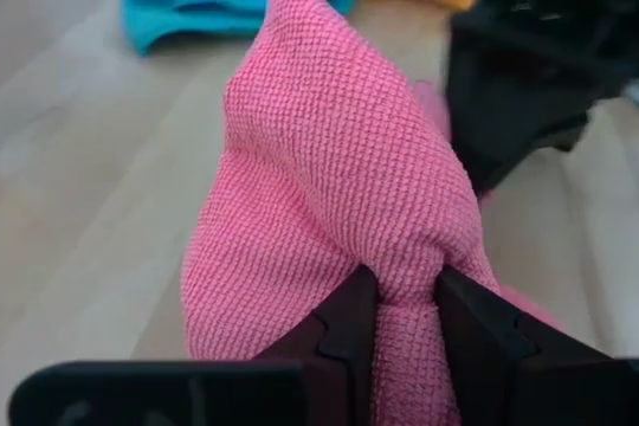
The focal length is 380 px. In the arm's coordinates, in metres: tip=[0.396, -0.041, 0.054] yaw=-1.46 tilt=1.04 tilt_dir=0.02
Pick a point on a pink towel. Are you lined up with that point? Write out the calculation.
Pink towel: at (342, 193)
Going straight down, the gripper lands at: (406, 283)
Error right in the picture: about -0.022 m
Error up in the picture: about 0.012 m
Picture right, in the arm's axes = (cos(yaw), sin(yaw)) = (cos(-1.46), sin(-1.46)) = (0.111, -0.994)
Picture up, in the arm's axes = (-sin(yaw), cos(yaw)) = (0.994, 0.111)
Move = error right * picture right + error up * picture up = -0.022 * (0.111, -0.994) + 0.012 * (0.994, 0.111) = (0.009, 0.023) m
Goal = tip + move = (0.396, -0.041) + (0.009, 0.023) = (0.405, -0.018) m
Length of the move = sqrt(0.009^2 + 0.023^2) = 0.025 m
Lined up (within 0.02 m)? 0.025 >= 0.02, so no
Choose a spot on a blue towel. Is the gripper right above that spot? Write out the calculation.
Blue towel: at (156, 18)
Going straight down, the gripper lands at: (406, 283)
Error right in the picture: about -0.149 m
Error up in the picture: about 0.208 m
Picture right, in the arm's axes = (cos(yaw), sin(yaw)) = (cos(-1.46), sin(-1.46)) = (0.111, -0.994)
Picture up, in the arm's axes = (-sin(yaw), cos(yaw)) = (0.994, 0.111)
Move = error right * picture right + error up * picture up = -0.149 * (0.111, -0.994) + 0.208 * (0.994, 0.111) = (0.190, 0.171) m
Goal = tip + move = (0.396, -0.041) + (0.190, 0.171) = (0.586, 0.130) m
Length of the move = sqrt(0.190^2 + 0.171^2) = 0.256 m
Lined up (within 0.02 m)? 0.256 >= 0.02, so no
